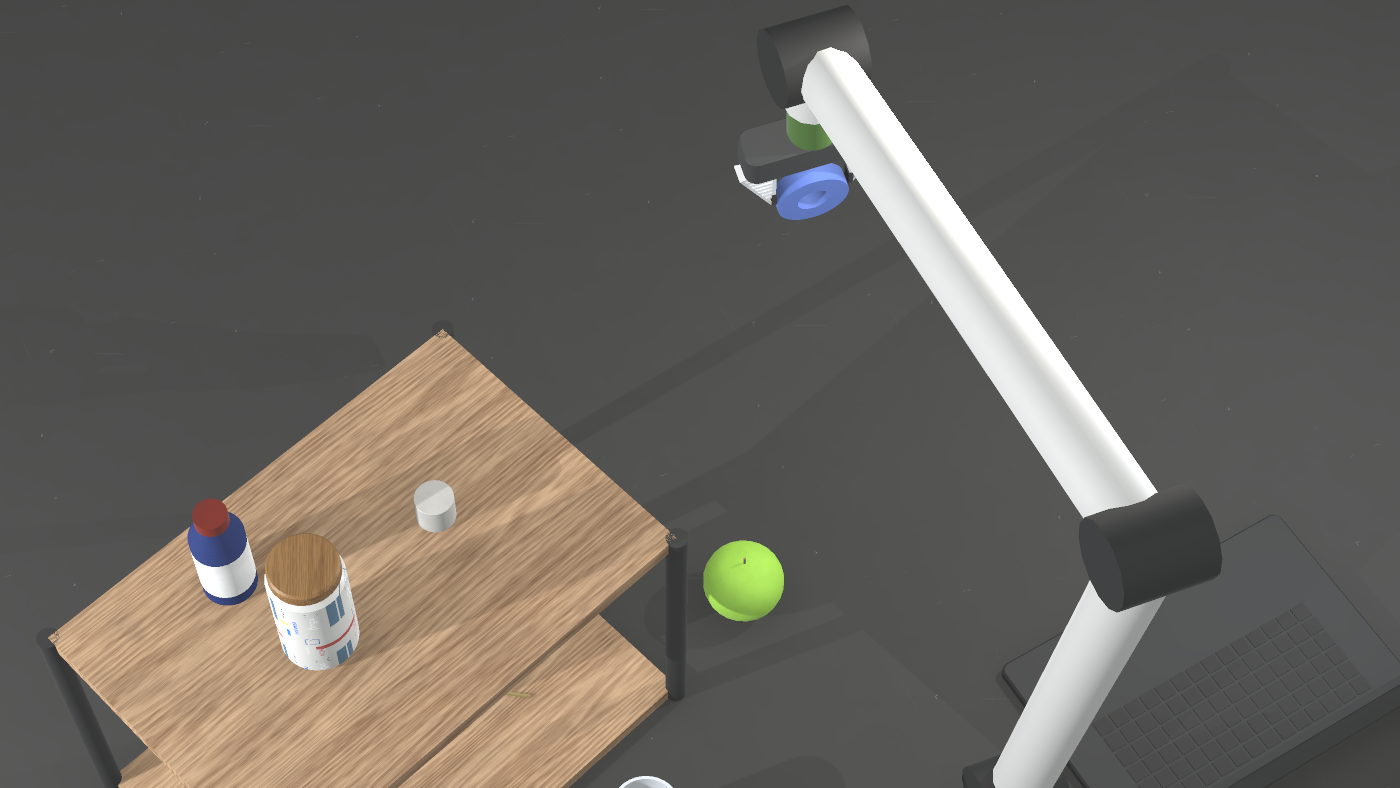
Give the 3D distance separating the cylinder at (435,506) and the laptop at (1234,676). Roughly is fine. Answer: about 0.8 m
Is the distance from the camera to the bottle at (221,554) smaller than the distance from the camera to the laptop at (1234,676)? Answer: yes
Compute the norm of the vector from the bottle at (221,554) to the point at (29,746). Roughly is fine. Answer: about 0.5 m
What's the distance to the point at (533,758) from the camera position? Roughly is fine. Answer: about 2.5 m
